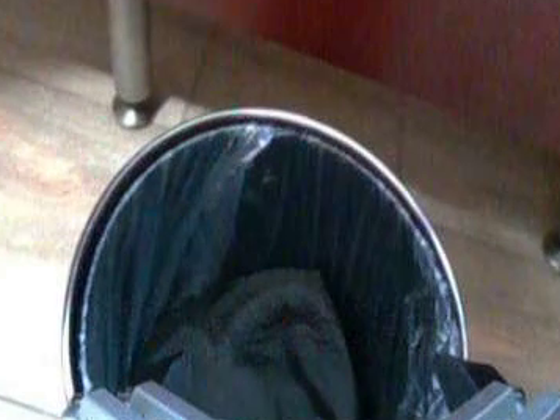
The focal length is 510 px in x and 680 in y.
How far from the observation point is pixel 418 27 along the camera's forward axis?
46.8cm

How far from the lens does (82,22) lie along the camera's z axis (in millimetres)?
735

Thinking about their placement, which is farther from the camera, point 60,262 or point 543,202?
point 543,202

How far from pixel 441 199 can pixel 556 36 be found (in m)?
0.289

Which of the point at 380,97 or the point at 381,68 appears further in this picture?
the point at 380,97

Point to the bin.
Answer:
(251,268)

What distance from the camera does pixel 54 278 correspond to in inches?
22.38

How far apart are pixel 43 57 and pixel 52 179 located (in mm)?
156

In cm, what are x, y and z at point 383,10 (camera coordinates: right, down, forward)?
(9.4, -13.6, 46.3)

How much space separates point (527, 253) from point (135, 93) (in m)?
0.548

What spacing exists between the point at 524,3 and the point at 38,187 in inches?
21.21

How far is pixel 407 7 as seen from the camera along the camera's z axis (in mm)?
457

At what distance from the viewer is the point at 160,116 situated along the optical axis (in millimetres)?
693

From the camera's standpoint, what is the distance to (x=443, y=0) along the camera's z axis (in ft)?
1.467

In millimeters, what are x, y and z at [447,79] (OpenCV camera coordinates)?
(163, -96, 496)

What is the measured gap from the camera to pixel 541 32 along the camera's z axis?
44.5cm

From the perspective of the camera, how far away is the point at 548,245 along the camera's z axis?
0.701 m
